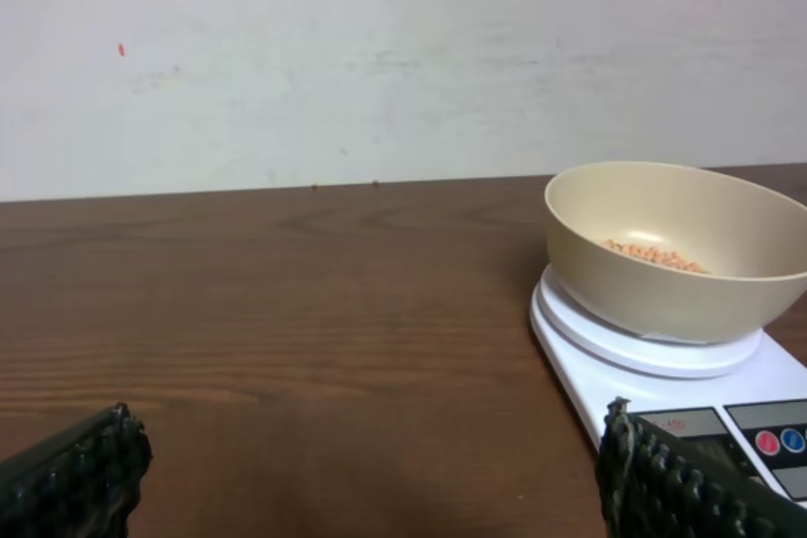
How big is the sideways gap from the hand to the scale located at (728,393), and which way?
Looks like 8.2 inches right.
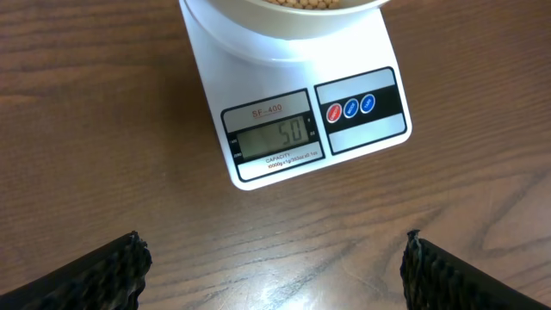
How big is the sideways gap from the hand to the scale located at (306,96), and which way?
Looks like 0.9 inches right.
